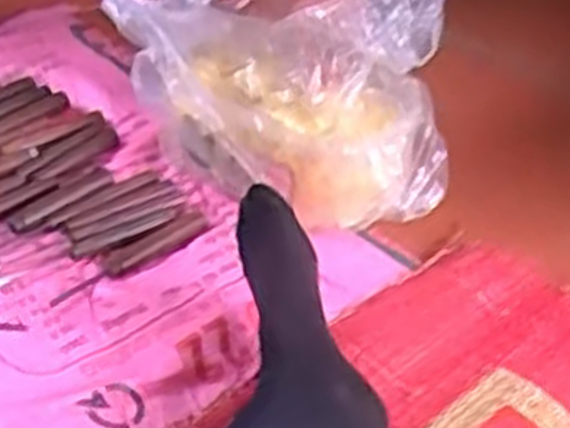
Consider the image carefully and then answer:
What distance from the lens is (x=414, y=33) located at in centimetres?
95.0

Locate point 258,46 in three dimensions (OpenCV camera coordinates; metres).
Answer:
(-0.024, -0.151, 0.961)

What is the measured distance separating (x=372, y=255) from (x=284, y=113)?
0.501 feet

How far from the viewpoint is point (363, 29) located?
932 mm

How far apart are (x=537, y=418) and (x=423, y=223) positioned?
0.238m

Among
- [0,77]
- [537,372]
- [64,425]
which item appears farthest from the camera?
[0,77]

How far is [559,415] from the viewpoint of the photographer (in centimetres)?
82.4

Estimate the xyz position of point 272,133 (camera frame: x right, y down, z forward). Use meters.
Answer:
(-0.011, -0.071, 0.933)

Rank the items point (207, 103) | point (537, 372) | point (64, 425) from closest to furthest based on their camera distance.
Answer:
point (64, 425), point (537, 372), point (207, 103)

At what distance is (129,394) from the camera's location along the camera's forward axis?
2.603ft

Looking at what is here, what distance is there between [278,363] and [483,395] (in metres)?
0.179

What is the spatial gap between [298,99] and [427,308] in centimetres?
21.5

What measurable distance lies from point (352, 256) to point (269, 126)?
0.467ft

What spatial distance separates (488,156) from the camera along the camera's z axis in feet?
3.567

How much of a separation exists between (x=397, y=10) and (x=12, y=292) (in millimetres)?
408

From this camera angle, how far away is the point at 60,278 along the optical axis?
0.890 m

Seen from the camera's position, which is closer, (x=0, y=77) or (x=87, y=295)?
(x=87, y=295)

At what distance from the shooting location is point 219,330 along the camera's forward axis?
2.793ft

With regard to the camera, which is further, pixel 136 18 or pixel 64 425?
pixel 136 18

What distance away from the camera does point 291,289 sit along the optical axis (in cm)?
78.3

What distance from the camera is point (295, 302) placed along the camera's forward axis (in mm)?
774

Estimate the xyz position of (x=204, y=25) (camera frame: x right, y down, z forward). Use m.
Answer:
(-0.077, -0.180, 1.014)

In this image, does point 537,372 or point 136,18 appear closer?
point 537,372
